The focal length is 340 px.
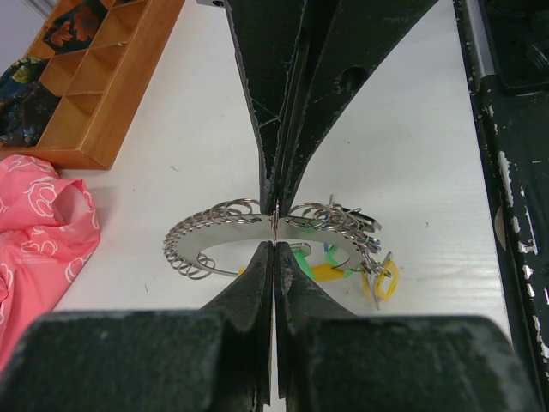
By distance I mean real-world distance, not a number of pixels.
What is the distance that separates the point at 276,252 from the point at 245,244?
184mm

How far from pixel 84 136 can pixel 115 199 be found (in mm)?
82

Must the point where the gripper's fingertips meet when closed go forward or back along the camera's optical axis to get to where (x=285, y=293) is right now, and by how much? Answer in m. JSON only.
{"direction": "back", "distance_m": 0.061}

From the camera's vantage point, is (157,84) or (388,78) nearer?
(388,78)

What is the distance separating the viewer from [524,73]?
27.1cm

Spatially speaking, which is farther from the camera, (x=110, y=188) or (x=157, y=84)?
(x=157, y=84)

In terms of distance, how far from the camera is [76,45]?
19.28 inches

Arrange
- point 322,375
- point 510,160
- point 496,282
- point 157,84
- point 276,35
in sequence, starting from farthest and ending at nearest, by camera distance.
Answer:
point 157,84 → point 510,160 → point 496,282 → point 276,35 → point 322,375

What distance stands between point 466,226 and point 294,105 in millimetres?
202

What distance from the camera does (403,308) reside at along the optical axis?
24.1 centimetres

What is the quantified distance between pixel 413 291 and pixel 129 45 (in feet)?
1.467

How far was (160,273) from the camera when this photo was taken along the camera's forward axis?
331 mm

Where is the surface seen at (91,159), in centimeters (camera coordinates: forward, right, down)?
(40.2, -22.8, -5.6)

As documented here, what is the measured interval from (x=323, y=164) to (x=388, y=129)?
0.218 feet

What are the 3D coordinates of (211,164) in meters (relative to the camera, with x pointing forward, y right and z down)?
(0.366, -0.075, -0.045)

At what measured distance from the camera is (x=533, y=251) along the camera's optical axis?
0.739 ft

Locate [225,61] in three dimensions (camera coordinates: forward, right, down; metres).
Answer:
(0.433, -0.071, -0.187)

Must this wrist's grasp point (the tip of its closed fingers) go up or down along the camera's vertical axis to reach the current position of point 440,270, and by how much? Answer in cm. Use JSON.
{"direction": "down", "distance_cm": 2.8}

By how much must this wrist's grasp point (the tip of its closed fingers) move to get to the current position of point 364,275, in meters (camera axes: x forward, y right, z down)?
(0.110, 0.068, 0.035)

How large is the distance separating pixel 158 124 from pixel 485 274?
390 millimetres

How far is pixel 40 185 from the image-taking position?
34.8 cm

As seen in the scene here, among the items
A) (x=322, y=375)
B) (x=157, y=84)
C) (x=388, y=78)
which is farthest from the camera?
(x=157, y=84)

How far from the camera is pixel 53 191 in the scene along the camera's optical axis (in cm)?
34.1

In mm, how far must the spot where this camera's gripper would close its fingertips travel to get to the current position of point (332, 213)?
36

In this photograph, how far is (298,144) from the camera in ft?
0.391

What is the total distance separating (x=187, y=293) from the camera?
1.020ft

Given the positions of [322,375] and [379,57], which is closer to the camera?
[322,375]
